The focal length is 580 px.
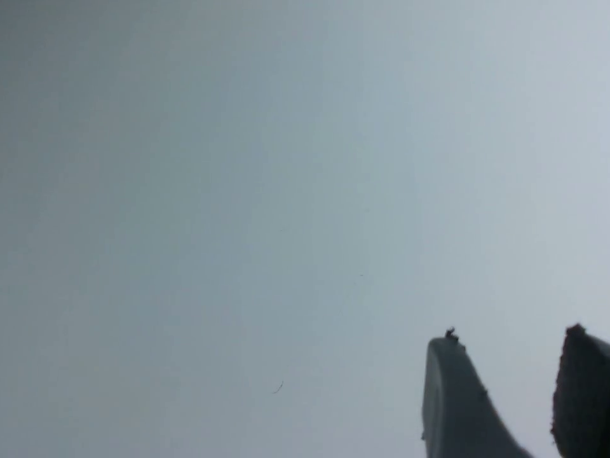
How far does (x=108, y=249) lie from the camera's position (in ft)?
1.724

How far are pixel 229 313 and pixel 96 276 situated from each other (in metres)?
0.128

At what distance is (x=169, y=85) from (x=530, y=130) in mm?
328

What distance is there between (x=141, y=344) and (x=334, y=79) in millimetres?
298

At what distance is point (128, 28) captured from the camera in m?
0.551

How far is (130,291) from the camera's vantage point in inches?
20.50

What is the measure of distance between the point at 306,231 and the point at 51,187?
24.3cm

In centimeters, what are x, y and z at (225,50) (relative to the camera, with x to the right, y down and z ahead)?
(-7.4, -16.7, 54.2)

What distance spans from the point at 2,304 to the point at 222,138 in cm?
25.4

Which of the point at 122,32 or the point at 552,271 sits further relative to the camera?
the point at 122,32

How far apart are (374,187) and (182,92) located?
0.200 metres

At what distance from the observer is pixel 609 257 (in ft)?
1.632

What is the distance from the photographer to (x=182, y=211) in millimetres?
526

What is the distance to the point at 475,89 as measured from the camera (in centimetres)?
52.2

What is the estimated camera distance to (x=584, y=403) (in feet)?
0.324

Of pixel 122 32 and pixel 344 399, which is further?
pixel 122 32

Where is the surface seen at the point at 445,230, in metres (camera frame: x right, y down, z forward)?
(0.123, 0.001, 0.510)

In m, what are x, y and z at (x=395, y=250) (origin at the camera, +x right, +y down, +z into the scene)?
(0.080, 0.019, 0.511)

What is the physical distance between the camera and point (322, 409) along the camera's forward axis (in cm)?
50.2

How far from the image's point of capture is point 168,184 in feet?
1.737
